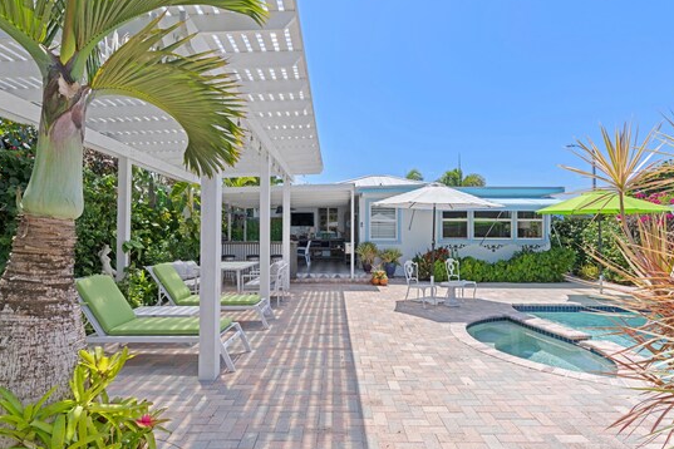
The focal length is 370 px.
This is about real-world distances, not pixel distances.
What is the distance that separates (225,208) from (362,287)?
779cm

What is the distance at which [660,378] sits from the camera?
6.39ft

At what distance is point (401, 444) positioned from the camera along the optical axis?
3030mm

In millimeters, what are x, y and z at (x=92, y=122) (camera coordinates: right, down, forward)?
(-4047, -1687, 5999)

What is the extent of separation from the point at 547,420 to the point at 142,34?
4416mm

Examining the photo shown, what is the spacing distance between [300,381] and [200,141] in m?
2.98

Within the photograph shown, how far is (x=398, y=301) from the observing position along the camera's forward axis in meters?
9.47

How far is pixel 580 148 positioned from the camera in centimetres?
303

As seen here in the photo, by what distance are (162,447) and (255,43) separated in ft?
13.7

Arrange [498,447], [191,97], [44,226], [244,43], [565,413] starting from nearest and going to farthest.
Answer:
[44,226] < [191,97] < [498,447] < [565,413] < [244,43]

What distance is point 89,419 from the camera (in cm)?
189

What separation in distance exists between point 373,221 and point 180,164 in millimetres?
7996

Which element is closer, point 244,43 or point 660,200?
point 244,43

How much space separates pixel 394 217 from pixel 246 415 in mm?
11964

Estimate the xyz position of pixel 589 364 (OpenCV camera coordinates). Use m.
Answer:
(3.86, 2.15, 5.70)

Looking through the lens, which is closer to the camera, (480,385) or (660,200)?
(480,385)

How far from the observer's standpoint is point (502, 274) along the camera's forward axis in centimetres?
1360

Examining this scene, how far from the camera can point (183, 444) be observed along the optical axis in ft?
9.68

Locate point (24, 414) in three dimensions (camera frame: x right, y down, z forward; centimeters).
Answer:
(-151, 92, 173)

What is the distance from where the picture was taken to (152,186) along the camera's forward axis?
1041 centimetres

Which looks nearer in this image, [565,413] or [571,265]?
[565,413]

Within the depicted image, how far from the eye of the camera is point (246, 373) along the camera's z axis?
14.9ft

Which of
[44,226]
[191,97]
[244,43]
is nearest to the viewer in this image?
[44,226]
